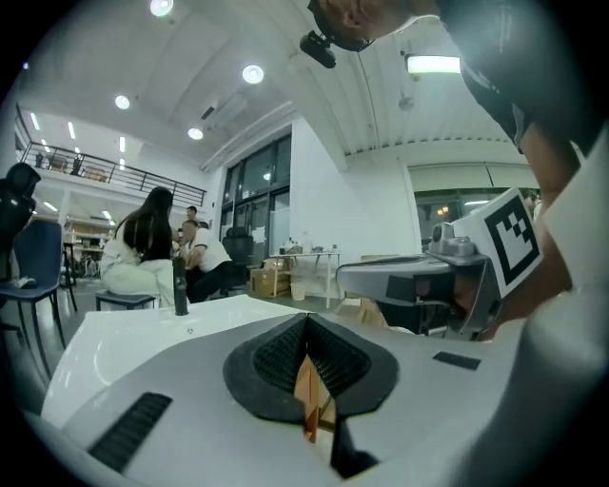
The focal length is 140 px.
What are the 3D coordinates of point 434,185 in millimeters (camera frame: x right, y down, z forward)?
(2208, -934, 1855)

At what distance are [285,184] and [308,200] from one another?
3.421 feet

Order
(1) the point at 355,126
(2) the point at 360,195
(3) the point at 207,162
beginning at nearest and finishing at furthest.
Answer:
(1) the point at 355,126 → (2) the point at 360,195 → (3) the point at 207,162

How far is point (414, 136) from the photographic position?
1.694 m

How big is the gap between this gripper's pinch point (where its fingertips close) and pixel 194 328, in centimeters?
40.2

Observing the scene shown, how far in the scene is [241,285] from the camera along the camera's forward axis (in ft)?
5.483

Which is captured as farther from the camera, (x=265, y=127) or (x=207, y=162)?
(x=207, y=162)

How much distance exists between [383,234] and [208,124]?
233.62 inches

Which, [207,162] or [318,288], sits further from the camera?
[207,162]

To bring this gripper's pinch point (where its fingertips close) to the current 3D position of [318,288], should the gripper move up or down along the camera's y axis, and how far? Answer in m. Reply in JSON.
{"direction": "down", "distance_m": 0.786}

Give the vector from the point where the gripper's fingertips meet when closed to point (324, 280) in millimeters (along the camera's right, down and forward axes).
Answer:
(328, 619, 2241)

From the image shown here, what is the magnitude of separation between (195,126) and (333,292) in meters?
6.360

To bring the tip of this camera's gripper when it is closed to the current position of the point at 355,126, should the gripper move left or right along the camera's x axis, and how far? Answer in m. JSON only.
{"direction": "right", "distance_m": 0.743}

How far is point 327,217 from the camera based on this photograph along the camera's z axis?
261.3cm

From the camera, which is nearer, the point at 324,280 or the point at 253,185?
the point at 324,280

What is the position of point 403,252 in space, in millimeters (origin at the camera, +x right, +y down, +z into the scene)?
(1523, 186, 1942)

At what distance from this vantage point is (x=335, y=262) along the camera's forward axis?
2272 millimetres

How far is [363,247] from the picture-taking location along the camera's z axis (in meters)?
2.251

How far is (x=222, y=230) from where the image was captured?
490.2 cm

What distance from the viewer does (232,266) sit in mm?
1474

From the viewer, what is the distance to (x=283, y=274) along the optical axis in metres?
2.510

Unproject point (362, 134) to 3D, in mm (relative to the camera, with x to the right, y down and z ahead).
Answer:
(906, -1689, 1876)

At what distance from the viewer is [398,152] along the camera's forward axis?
1.998m

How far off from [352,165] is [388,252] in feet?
5.553

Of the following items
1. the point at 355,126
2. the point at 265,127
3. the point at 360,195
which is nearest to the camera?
the point at 355,126

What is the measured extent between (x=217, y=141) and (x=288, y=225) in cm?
449.3

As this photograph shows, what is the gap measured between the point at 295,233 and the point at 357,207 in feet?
4.286
